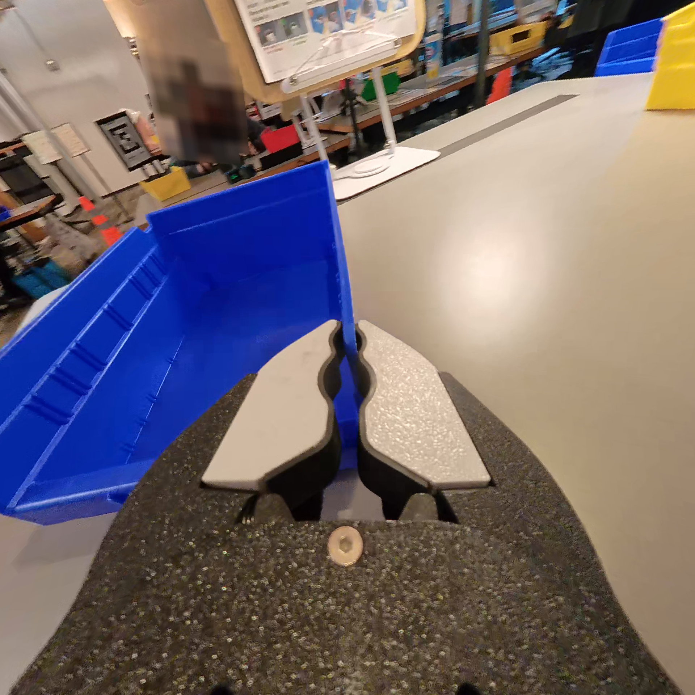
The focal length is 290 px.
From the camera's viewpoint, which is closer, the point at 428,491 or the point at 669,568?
the point at 428,491

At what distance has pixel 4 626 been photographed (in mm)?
165

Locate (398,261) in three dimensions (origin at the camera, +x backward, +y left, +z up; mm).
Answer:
(-328, -57, 96)

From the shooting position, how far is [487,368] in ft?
0.68

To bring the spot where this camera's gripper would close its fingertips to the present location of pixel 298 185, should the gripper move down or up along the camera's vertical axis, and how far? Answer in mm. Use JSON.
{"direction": "up", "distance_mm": 163}

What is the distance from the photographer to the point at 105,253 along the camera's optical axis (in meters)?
0.27

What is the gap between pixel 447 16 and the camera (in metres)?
3.95

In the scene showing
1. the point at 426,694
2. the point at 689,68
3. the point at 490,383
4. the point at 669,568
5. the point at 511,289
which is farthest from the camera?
the point at 689,68

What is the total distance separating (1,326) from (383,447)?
14.062 feet

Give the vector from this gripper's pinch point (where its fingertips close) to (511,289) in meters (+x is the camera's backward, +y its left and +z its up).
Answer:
(-0.111, -0.144, 0.040)

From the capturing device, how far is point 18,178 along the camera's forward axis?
13.536 feet

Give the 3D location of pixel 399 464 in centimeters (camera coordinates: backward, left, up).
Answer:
(-6.7, -1.2, -2.7)

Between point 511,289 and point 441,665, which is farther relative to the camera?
point 511,289

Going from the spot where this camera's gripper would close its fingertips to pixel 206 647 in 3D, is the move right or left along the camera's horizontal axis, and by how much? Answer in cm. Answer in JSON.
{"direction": "left", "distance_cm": 1.9}

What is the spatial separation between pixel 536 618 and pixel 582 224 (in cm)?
36.7

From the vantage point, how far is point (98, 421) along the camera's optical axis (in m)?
0.21

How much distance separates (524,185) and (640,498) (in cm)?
38.4

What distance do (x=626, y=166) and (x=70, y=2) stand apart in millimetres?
8172

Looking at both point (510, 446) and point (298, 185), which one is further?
point (298, 185)

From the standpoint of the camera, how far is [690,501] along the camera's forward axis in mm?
133

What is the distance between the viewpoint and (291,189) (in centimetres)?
31.5

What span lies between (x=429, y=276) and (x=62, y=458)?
31.9 centimetres

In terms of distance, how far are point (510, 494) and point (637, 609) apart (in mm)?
121

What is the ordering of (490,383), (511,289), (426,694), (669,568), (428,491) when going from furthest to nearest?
(511,289)
(490,383)
(669,568)
(428,491)
(426,694)

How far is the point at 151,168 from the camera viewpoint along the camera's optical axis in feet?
9.27

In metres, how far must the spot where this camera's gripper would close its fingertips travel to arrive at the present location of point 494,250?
0.24

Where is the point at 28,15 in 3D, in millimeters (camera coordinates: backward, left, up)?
(-4489, 4913, 5113)
